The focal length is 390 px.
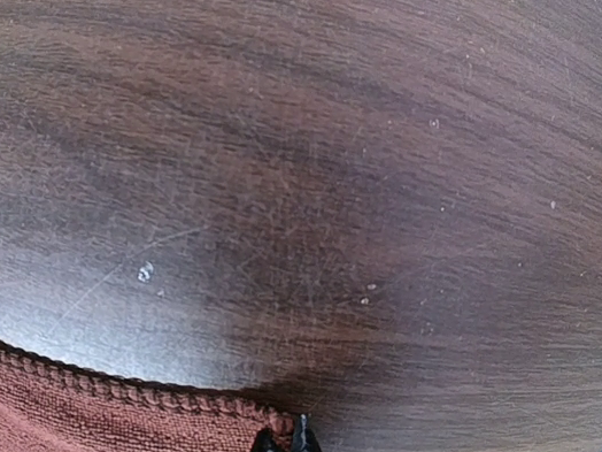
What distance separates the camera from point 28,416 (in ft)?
0.293

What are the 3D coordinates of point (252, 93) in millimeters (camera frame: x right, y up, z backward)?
(-10, 29, -81)

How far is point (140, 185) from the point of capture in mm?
83

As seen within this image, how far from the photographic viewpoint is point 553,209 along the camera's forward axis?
0.086 metres

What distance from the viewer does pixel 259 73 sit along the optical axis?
0.080 m

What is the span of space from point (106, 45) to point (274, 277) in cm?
6.8

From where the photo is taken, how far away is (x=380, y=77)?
3.18 inches

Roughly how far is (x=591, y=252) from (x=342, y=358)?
75mm

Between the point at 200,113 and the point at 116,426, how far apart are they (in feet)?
0.282

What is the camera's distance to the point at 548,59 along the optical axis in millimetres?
81

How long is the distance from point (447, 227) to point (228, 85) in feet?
0.192

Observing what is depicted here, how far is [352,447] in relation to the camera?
0.305ft

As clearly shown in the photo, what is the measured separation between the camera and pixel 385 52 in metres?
0.080

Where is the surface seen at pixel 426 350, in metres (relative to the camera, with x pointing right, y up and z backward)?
(0.031, -0.030, -0.090)

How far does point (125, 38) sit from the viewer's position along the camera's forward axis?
7.8 cm

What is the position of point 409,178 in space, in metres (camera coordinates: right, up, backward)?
(0.024, 0.010, -0.084)

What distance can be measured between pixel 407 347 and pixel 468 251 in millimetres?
27

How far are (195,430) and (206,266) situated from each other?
4.6cm
